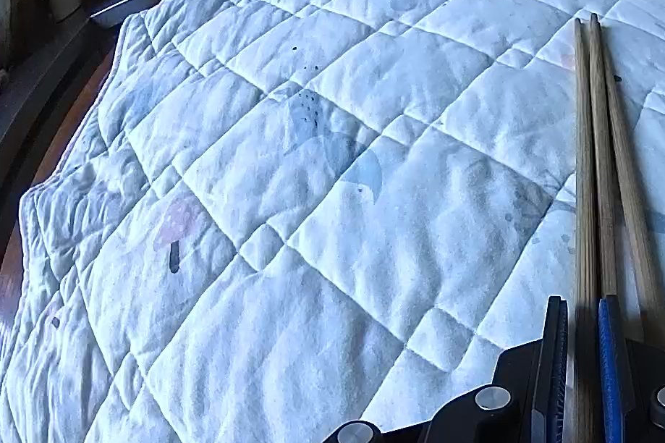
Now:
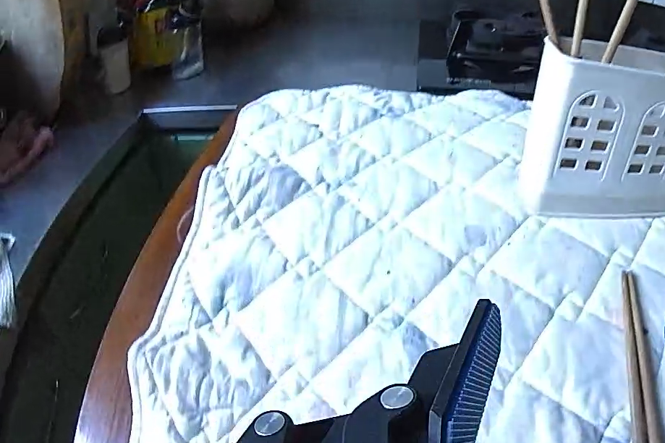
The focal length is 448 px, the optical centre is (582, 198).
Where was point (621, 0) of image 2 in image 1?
out of view
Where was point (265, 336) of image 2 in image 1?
[150, 141]
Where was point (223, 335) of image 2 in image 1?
[113, 155]
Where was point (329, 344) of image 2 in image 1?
[210, 129]
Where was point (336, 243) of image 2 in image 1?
[245, 39]
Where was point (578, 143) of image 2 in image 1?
out of view
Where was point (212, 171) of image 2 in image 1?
[133, 16]
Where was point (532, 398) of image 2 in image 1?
[448, 150]
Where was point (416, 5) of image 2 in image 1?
out of view
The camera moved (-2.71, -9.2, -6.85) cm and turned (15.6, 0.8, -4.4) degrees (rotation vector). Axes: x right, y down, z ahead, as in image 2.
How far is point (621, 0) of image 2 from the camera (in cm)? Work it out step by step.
Same point in image 1: out of view, so can't triangulate
Depth ≈ 108.0 cm
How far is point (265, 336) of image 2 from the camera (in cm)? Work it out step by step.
Same point in image 1: (150, 141)
Lens distortion: too large to triangulate
Depth ≈ 21.8 cm
